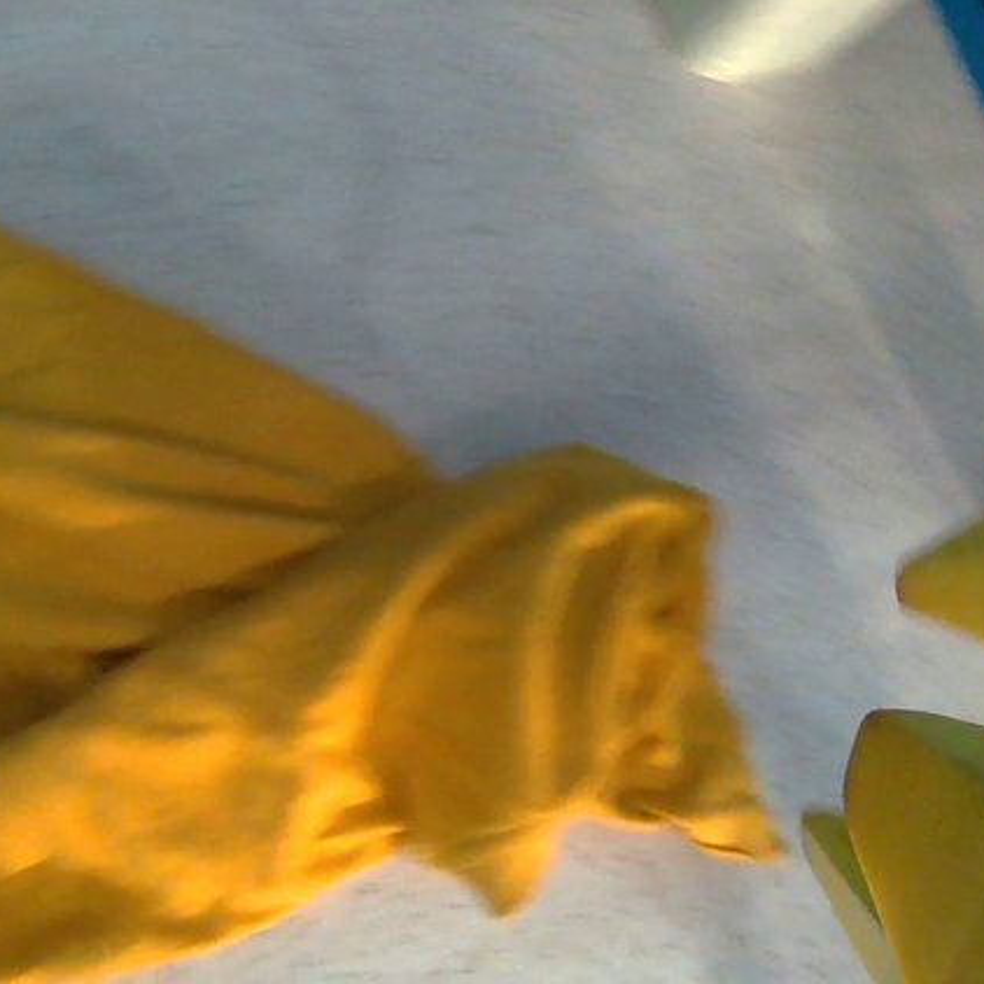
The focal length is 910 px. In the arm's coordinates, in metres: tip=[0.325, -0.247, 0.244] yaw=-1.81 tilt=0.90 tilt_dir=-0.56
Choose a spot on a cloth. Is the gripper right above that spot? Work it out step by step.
Cloth: pixel (234, 658)
Going straight down, the gripper lands at: (150, 762)
Offset right in the picture ~ 0.022 m
Offset up in the picture ~ 0.030 m
Picture right, in the arm's axes = (cos(yaw), sin(yaw)) = (cos(-1.81), sin(-1.81)) = (-0.237, -0.972)
Picture up, in the arm's axes = (-sin(yaw), cos(yaw)) = (0.972, -0.237)
Move = offset right * picture right + offset up * picture up = 0.022 * (-0.237, -0.972) + 0.030 * (0.972, -0.237) = (0.024, -0.028) m
Goal = tip + move = (0.325, -0.247) + (0.024, -0.028) = (0.349, -0.275) m
Length of the move = sqrt(0.024**2 + (-0.028)**2) = 0.037 m
Lined up (within 0.02 m)? 0.037 >= 0.02, so no
